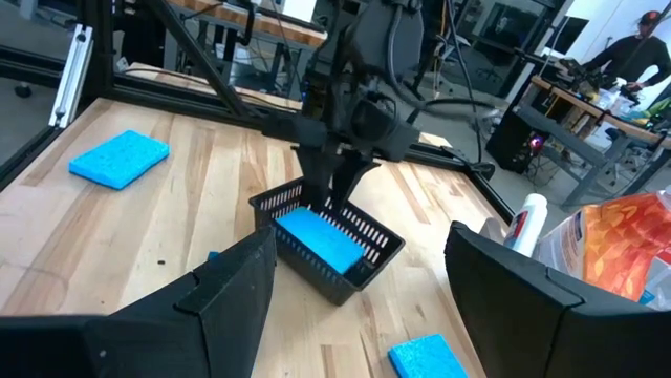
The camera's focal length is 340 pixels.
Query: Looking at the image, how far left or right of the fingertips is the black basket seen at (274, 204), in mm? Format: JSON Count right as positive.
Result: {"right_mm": -81}
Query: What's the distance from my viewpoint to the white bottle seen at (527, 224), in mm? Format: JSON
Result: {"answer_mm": 420}
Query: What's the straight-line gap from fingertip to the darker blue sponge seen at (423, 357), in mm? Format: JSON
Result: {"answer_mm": 273}
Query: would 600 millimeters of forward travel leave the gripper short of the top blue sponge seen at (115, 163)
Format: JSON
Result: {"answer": false}
